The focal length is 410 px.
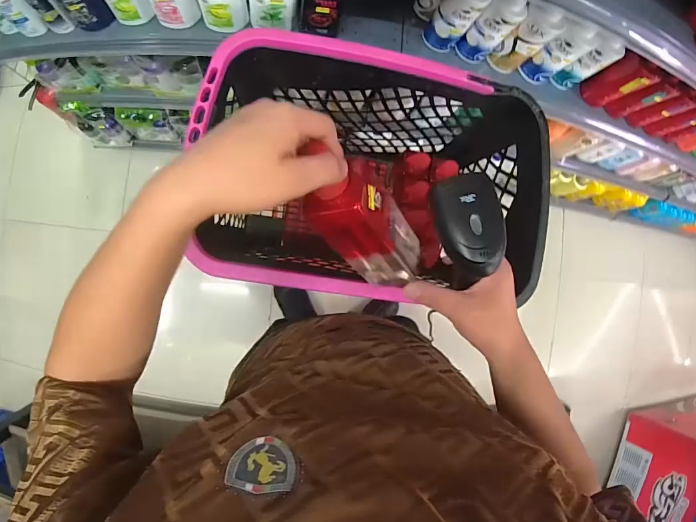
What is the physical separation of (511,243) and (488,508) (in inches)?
21.21

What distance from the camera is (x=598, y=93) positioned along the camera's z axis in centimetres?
70.7

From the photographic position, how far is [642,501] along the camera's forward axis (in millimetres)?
1310

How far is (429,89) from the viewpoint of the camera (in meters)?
0.649

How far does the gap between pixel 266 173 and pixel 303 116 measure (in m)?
0.057

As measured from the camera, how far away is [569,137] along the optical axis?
972 mm

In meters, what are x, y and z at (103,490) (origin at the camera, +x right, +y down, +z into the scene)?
(-0.140, 0.135, 0.179)

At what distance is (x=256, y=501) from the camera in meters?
0.195

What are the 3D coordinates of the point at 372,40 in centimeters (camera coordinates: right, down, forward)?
(4.7, -40.1, 66.8)

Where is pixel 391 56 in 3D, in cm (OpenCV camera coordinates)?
(6.8, -31.5, 57.4)

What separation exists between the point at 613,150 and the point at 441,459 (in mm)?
1130

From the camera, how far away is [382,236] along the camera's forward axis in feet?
1.286

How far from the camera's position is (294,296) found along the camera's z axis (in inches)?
54.37

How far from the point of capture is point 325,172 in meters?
0.299

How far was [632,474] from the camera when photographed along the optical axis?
145.0 cm
